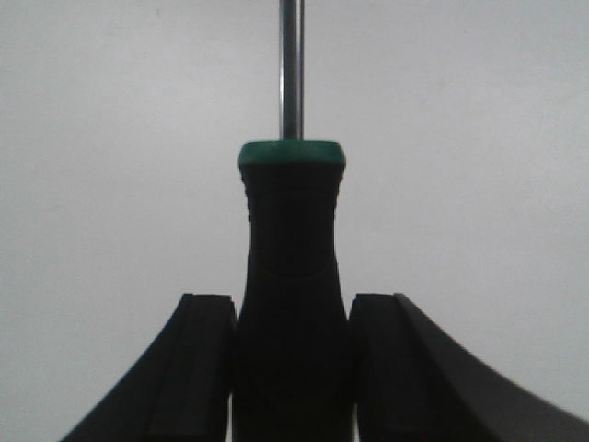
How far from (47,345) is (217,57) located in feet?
1.099

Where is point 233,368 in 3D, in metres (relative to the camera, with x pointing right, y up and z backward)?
(-0.013, -0.035, -0.097)

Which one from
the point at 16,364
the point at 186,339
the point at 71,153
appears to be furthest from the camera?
the point at 71,153

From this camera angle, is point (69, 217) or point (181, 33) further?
point (181, 33)

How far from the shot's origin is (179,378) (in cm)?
7.9

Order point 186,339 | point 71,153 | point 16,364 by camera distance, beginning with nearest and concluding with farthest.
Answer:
1. point 186,339
2. point 16,364
3. point 71,153

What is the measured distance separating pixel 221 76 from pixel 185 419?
1.515 ft

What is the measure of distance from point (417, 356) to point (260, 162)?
0.159 ft

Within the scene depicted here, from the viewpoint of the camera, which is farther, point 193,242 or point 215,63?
point 215,63

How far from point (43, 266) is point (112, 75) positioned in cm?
21.3

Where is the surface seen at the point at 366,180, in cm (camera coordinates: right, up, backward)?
(7.1, 2.6, -44.5)

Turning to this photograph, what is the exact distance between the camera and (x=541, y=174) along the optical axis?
0.429m

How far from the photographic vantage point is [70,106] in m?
0.502

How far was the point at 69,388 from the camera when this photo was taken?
0.414m

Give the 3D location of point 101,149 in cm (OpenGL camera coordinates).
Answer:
(-20.2, 5.9, -48.2)

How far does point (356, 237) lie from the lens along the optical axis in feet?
1.416

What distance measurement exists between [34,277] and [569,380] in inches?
19.29

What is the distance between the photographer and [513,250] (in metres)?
0.413

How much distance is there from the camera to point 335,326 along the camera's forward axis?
0.098 m

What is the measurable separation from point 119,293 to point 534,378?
0.375 meters

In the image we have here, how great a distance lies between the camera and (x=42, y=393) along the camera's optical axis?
1.363 ft

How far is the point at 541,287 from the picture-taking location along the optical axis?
40.3 centimetres

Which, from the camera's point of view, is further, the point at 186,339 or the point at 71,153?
the point at 71,153
